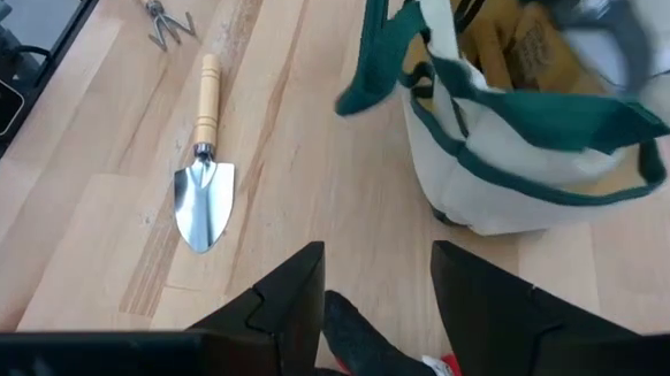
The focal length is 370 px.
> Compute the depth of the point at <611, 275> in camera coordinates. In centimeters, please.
23.0 cm
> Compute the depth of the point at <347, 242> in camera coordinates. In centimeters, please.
25.8 cm
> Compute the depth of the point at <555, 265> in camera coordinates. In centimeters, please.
23.6 cm
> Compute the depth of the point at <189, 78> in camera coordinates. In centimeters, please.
34.0 cm
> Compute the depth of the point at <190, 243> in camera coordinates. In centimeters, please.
26.9 cm
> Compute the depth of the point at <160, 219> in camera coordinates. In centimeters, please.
28.0 cm
